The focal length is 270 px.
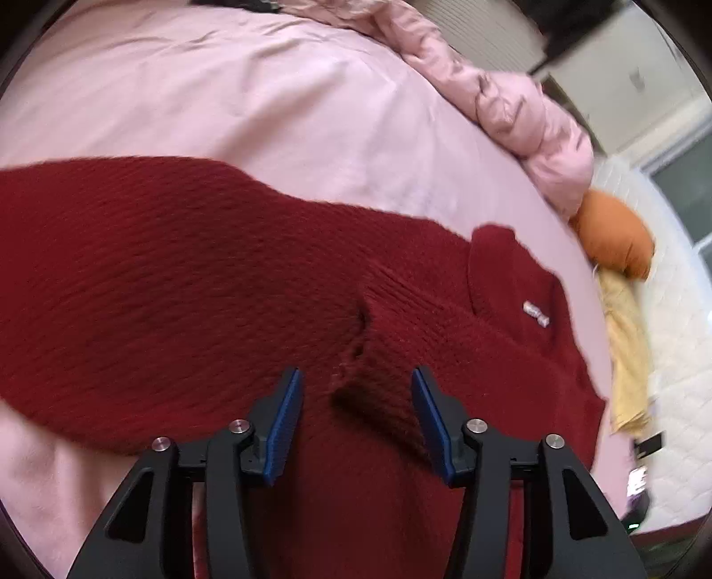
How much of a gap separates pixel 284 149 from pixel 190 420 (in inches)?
7.27

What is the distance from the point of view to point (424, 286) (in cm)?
17.9

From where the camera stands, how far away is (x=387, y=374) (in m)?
0.124

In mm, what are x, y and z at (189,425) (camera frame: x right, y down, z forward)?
(-66, 49, 88)

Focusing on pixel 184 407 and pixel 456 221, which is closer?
pixel 184 407

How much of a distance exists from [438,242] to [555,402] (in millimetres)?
196

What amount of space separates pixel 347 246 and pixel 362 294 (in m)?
0.032

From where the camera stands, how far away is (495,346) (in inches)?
7.06

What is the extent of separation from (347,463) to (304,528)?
39 mm

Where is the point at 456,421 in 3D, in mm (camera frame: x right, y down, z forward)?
(33, 38, 79)

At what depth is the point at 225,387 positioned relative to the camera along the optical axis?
101 mm

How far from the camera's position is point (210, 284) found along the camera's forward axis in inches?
4.28

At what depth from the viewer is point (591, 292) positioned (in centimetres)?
50.1

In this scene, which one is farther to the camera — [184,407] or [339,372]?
[339,372]

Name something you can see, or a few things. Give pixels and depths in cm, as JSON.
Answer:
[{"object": "sleeve cuff", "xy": [378, 356], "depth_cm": 12.4}]

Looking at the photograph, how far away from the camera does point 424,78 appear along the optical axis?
48.9cm

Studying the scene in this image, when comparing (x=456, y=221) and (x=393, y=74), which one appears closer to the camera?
(x=456, y=221)

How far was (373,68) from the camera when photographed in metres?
0.351
